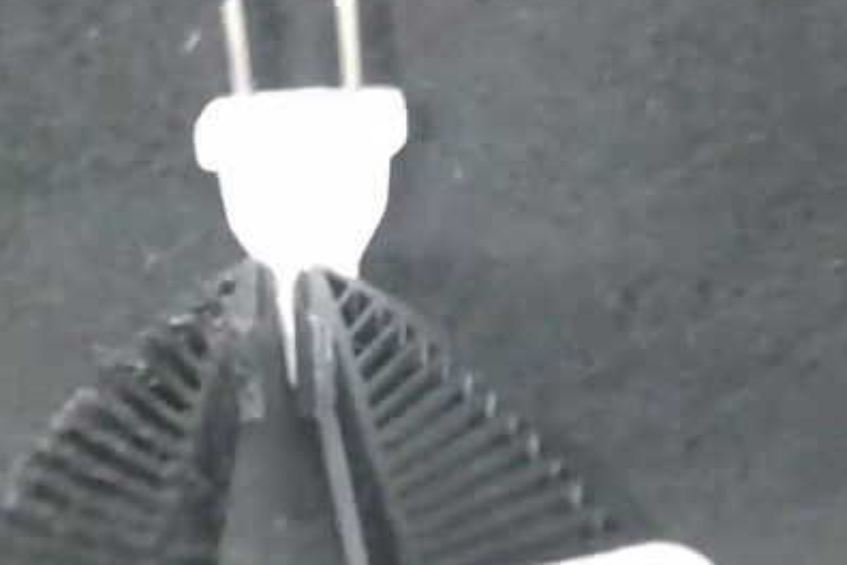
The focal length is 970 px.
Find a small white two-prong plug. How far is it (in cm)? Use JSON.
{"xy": [304, 161], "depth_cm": 11.6}
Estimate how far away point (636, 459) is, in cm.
14.5
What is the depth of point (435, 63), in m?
0.123
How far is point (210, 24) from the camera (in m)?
0.118
